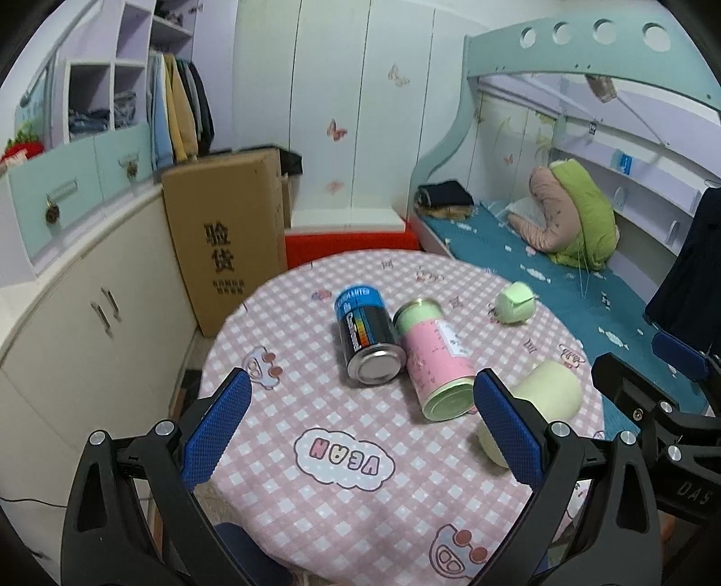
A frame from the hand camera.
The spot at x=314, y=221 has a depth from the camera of 153.0 cm.
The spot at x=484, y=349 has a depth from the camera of 36.1 cm.
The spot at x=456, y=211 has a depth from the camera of 154.9 cm.
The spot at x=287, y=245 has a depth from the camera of 139.8 cm.
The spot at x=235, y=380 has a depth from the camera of 9.6 cm.
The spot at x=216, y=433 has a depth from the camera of 7.6 cm.
